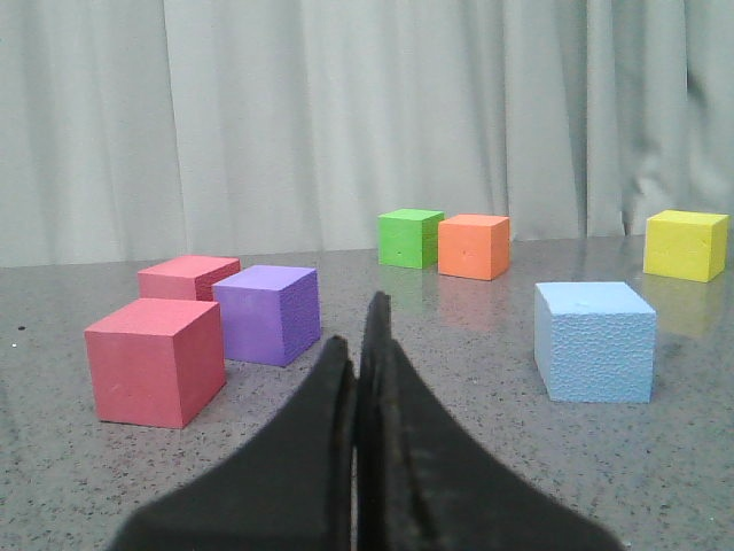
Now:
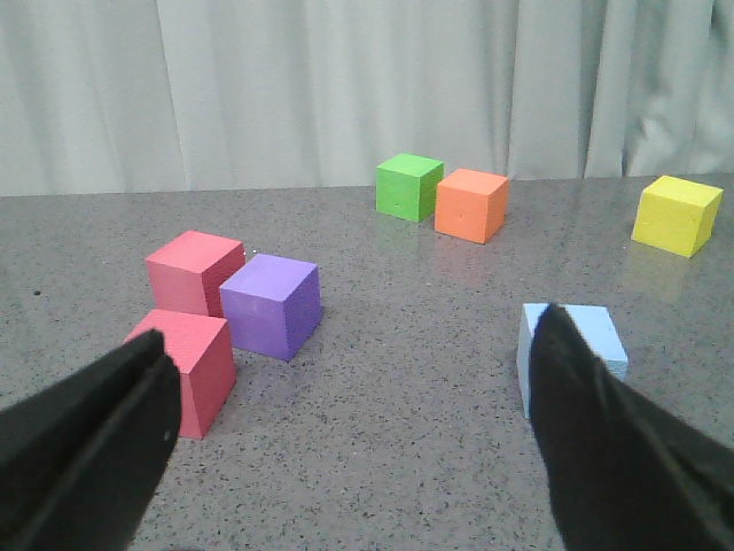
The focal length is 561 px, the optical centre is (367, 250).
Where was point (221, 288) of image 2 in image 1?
[215, 286]
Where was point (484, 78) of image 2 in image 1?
[478, 140]
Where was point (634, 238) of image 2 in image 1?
[646, 270]
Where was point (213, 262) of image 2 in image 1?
[208, 271]
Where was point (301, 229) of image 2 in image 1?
hidden
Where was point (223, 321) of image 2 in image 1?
[213, 304]
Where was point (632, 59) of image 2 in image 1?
[618, 120]
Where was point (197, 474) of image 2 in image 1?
[174, 457]
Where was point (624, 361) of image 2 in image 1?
[652, 314]
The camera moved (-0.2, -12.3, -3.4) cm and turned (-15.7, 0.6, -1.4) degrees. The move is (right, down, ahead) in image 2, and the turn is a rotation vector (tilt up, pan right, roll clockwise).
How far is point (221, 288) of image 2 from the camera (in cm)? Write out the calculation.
In image 1: (215, 286)
Lens distortion: small
With the camera's turn undone = (215, 286) rotated by (15.7, -0.6, 1.4) degrees = (206, 126)
Parallax in y = 126 - 288 = -162 px
Pixels from centre = 126 - 250 = -124 px
Depth = (focal length * move down - pixels from centre * move ahead) / parallax = (561 * (-12.3) - (-124) * (-3.4)) / (-162) = (-6900.3 - 421.6) / (-162) = -7321.9 / (-162) = 45.2 cm
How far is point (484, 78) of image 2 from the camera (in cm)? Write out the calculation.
In image 1: (478, 140)
Lens distortion: small
With the camera's turn undone = (478, 140) rotated by (15.7, -0.6, 1.4) degrees = (487, -30)
Parallax in y = -30 - 78 = -108 px
Pixels from centre = -30 - 250 = -280 px
Depth = (focal length * move down - pixels from centre * move ahead) / parallax = (561 * (-12.3) - (-280) * (-3.4)) / (-108) = (-6900.3 - 952) / (-108) = -7852.3 / (-108) = 72.7 cm
